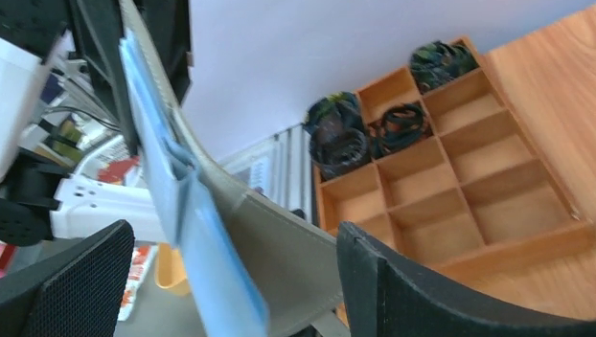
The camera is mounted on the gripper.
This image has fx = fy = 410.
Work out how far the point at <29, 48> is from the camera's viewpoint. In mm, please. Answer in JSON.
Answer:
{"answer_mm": 309}
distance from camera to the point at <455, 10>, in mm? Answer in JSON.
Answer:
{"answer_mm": 637}
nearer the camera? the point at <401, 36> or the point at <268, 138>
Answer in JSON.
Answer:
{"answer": "point at <401, 36>"}
